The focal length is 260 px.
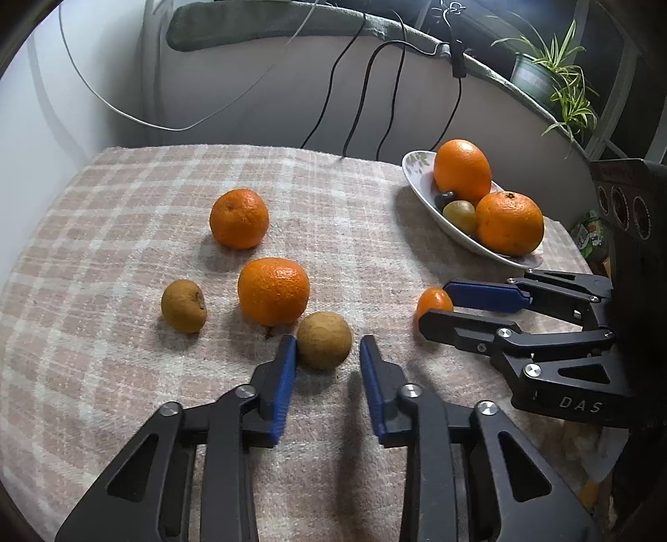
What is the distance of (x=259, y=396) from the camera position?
0.254ft

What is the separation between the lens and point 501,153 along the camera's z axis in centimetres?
39.3

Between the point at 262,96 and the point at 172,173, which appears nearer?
the point at 172,173

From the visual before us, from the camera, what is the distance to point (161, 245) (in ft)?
0.48

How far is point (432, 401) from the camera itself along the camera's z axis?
2.77 inches

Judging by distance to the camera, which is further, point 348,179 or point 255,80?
point 255,80

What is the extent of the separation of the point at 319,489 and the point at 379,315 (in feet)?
0.34

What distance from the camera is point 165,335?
0.11 m

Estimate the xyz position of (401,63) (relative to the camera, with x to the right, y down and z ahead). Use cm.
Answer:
(10.8, -32.1, 27.3)

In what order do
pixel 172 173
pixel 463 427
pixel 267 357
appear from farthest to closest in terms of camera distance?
1. pixel 172 173
2. pixel 267 357
3. pixel 463 427

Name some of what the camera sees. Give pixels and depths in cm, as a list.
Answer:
- checked cloth [125, 209]: 15.7 cm
- brown fruit [324, 340]: 11.1 cm

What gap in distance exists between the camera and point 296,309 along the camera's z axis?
0.12 meters

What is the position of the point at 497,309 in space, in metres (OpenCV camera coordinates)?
(0.108, 0.021, 0.138)

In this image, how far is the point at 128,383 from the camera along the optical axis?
9.0 cm

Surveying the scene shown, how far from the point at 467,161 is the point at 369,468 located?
257 millimetres

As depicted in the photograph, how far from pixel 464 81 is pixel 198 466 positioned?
1.763 feet

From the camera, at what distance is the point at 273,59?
10.34 inches

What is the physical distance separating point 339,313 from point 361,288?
0.078 ft
